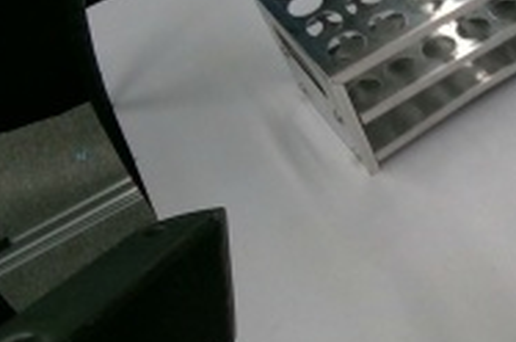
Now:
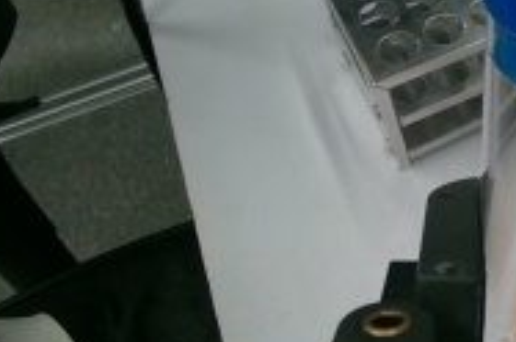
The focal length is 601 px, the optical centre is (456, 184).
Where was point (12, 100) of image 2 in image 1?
out of view
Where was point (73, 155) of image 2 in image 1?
[50, 288]
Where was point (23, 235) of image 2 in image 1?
out of view
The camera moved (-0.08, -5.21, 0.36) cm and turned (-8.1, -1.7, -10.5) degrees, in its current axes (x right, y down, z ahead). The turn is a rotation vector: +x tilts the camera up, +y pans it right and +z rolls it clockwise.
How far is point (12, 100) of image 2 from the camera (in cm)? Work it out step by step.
Match in image 1: out of view, so can't triangulate
Estimated depth ≈ 134.6 cm
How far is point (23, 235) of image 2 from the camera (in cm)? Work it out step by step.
Match in image 1: out of view, so can't triangulate
Estimated depth ≈ 51.2 cm
